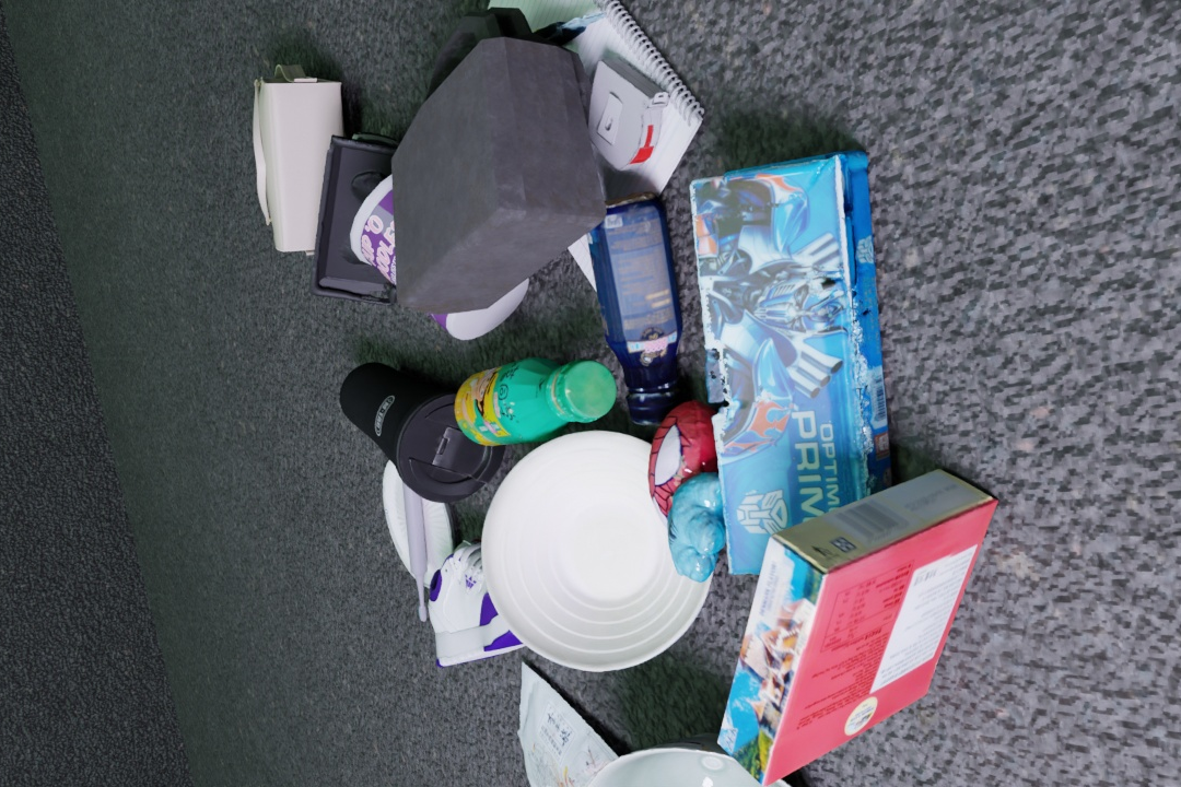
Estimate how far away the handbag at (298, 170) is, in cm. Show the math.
Edge pixels: (298, 65), (298, 252)
Real size ≈ 21.0 cm
Size in pixels = 252 − 65 = 187 px
Focal length ≈ 1000 px
Distance = focal length × real size ÷ size in pixels = 1000 × 21.0 ÷ 187 = 112.3 cm
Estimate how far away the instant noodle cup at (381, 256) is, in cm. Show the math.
Edge pixels: (358, 209), (505, 320)
Real size ≈ 15.8 cm
Size in pixels = √((505 − 358)² + (320 − 209)²) = 184 px
Distance = focal length × real size ÷ size in pixels = 1000 × 15.8 ÷ 184 = 85.9 cm
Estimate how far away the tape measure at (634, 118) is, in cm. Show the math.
Edge pixels: (615, 54), (615, 169)
Real size ≈ 7.8 cm
Size in pixels = 169 − 54 = 115 px
Distance = focal length × real size ÷ size in pixels = 1000 × 7.8 ÷ 115 = 67.8 cm
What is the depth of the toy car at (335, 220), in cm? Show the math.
Edge pixels: (356, 136), (353, 300)
Real size ≈ 16.6 cm
Size in pixels = √((356 − 353)² + (300 − 136)²) = 164 px
Distance = focal length × real size ÷ size in pixels = 1000 × 16.6 ÷ 164 = 101.2 cm
